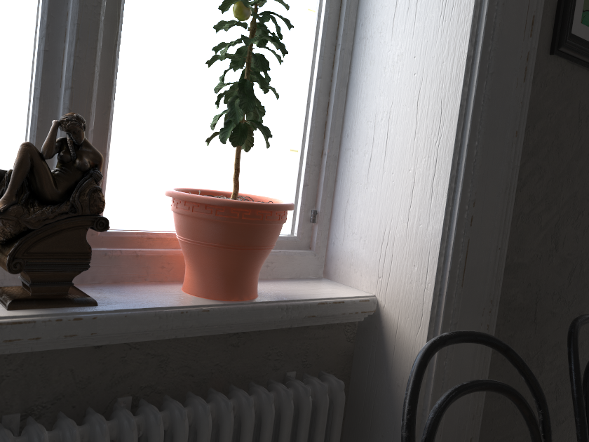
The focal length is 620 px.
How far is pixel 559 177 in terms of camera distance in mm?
1610

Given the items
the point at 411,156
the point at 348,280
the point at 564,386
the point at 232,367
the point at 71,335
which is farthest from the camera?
the point at 564,386

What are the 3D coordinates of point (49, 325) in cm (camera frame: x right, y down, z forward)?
(-39, 17, 102)

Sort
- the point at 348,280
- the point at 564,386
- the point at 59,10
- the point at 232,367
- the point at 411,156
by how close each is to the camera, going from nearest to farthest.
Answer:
1. the point at 59,10
2. the point at 232,367
3. the point at 411,156
4. the point at 348,280
5. the point at 564,386

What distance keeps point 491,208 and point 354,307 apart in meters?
0.39

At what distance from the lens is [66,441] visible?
1.02 m

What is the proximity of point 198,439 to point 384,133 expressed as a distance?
0.80 m

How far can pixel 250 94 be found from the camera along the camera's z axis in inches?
49.9

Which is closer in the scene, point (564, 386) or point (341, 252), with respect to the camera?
point (341, 252)

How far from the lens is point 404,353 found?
4.63 ft

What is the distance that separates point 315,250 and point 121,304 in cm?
62

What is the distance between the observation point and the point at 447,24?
4.43 ft

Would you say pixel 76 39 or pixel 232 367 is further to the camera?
pixel 232 367

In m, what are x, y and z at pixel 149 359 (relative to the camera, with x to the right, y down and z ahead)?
(-0.28, 0.26, 1.20)

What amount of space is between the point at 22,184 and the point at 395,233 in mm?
800

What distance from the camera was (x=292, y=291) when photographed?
1419 mm

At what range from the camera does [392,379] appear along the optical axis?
4.72 feet

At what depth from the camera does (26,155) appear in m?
1.02

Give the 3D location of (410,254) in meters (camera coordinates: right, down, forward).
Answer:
(0.27, 0.08, 1.41)

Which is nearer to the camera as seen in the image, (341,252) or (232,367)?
(232,367)

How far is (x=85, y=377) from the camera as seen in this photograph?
113 centimetres

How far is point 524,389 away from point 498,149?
0.69 metres

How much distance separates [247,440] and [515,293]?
770 mm
